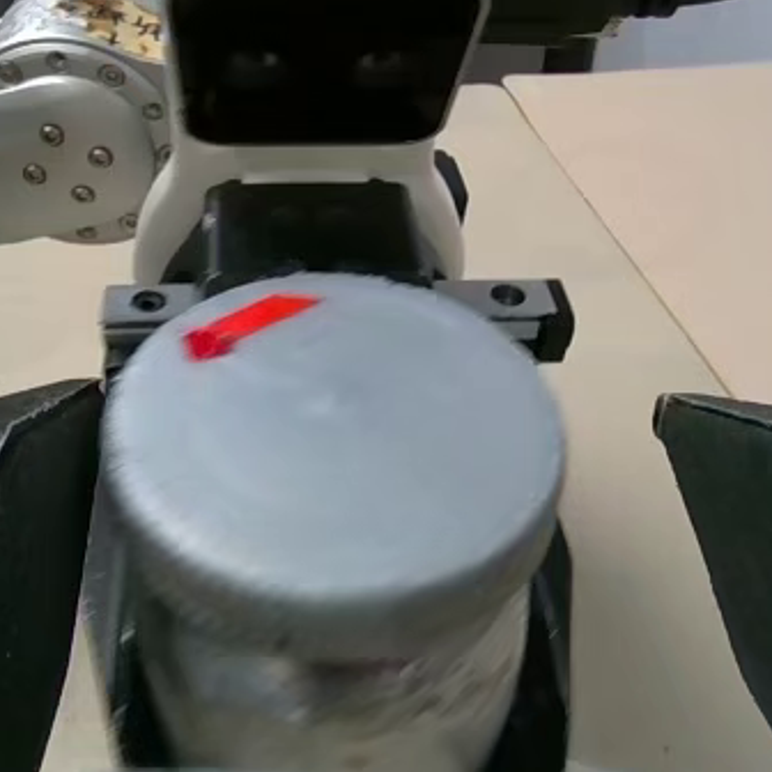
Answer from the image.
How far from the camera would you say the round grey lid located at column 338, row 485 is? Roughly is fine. about 8 centimeters
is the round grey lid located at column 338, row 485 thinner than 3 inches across yes
